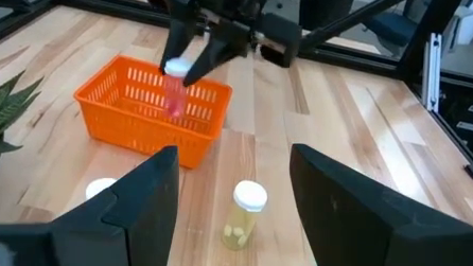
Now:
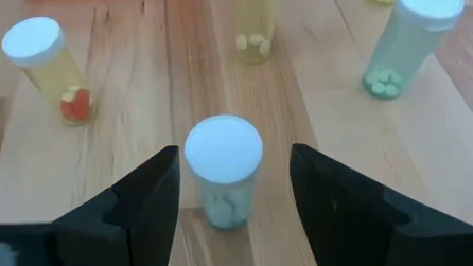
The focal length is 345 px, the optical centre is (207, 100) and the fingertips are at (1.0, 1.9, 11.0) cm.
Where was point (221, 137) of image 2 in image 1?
out of view
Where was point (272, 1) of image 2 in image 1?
[254, 216]
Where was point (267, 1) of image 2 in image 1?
[252, 215]
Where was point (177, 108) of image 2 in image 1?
[170, 264]
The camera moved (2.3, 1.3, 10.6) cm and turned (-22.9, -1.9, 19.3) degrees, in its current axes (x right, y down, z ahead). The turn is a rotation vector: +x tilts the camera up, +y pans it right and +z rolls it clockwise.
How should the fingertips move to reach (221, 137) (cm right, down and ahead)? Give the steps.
Match in image 1: out of view, so can't triangulate
Depth by eye ≈ 11.7 cm
Right of the camera = (x - centre x) · depth / focal length = (221 - 207) · 11.7 / 345 = 0.5 cm
Down from the camera = (y - centre y) · depth / focal length = (137 - 100) · 11.7 / 345 = 1.3 cm
From the fingertips = (right, down, depth) - fingertips = (0.5, 1.3, 11.7) - (1.0, 1.9, 11.0) = (-0.5, -0.6, 0.7) cm
If I closed now, would that point be between the fingertips? maybe
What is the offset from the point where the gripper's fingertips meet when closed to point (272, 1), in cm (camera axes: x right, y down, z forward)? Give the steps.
Match in image 1: (254, 216)
Lens distortion: small
With the camera's turn undone = (254, 216) rotated by (22.9, 1.9, -19.3) degrees = (275, 54)
Parallax in y = 54 - 1 = 53 px
Pixels from centre = 54 - 100 = -46 px
Depth = (focal length · move down - pixels from centre · move ahead) / parallax = (345 · 1.3 - (-46) · 10.6) / 53 = (448.5 - (-487.6)) / 53 = 936.1 / 53 = 17.7 cm
Right of the camera = (x - centre x) · depth / focal length = (272 - 207) · 17.7 / 345 = 3.3 cm
Down from the camera = (y - centre y) · depth / focal length = (1 - 100) · 17.7 / 345 = -5.1 cm
From the fingertips = (right, down, depth) - fingertips = (3.3, -5.1, 17.7) - (1.0, 1.9, 11.0) = (2.3, -7.0, 6.7) cm
If I closed now, would that point be between the fingertips? no
